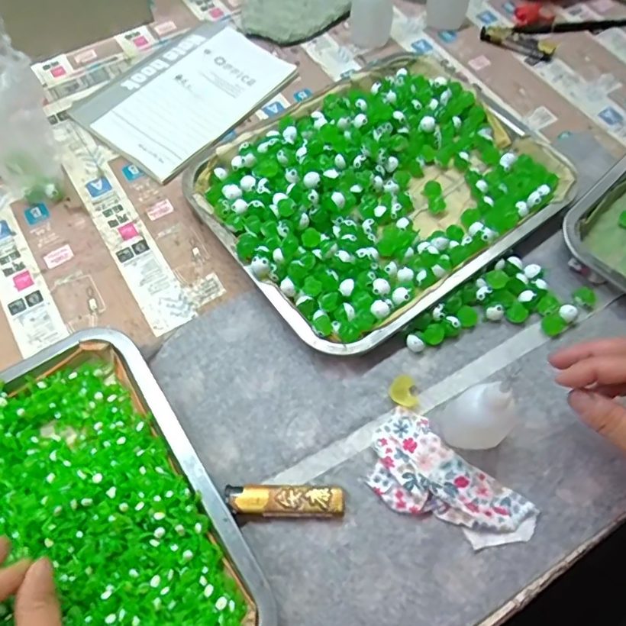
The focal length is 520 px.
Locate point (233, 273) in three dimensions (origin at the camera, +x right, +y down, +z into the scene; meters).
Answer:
(-0.068, -0.034, 0.441)

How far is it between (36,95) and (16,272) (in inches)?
6.61

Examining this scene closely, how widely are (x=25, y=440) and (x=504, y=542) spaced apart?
335 mm

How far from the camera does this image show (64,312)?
0.424m

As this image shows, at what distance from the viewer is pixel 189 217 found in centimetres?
46.7

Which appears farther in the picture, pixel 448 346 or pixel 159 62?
pixel 159 62

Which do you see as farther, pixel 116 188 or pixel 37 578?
pixel 116 188

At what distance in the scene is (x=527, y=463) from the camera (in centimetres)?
36.7

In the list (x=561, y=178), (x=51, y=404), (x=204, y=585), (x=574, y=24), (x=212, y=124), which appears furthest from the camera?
(x=574, y=24)

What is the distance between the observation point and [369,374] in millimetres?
398

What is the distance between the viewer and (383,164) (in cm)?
47.1

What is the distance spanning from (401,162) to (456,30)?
0.203 metres

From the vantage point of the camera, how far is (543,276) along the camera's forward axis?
1.398 ft

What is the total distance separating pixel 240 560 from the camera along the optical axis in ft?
1.051

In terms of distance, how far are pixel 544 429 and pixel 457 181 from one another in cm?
23.2

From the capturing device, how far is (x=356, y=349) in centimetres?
39.0

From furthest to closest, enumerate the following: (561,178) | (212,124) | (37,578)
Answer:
(212,124)
(561,178)
(37,578)

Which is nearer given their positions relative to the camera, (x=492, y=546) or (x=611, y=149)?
(x=492, y=546)

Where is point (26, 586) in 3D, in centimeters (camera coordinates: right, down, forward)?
(-15.4, 14.7, 27.7)

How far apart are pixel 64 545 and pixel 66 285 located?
0.208 metres

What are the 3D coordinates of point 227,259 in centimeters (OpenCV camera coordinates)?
(-7.4, -4.6, 44.7)

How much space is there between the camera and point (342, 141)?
462 mm

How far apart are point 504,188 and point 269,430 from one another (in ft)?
0.965
